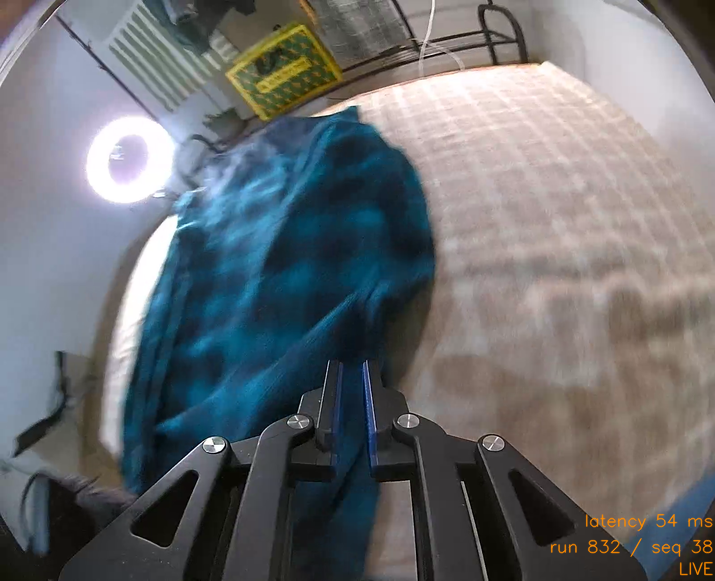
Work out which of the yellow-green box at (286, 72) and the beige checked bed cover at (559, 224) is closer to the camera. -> The beige checked bed cover.
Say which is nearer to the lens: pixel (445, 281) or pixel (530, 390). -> Pixel (530, 390).
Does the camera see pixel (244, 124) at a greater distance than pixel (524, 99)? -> Yes.
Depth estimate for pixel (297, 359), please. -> Roughly 6.3 inches.
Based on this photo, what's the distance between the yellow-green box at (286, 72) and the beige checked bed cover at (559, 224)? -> Roughly 37.4 inches.
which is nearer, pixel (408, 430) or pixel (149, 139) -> Pixel (408, 430).
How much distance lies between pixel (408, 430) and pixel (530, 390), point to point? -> Roughly 4.4 inches.
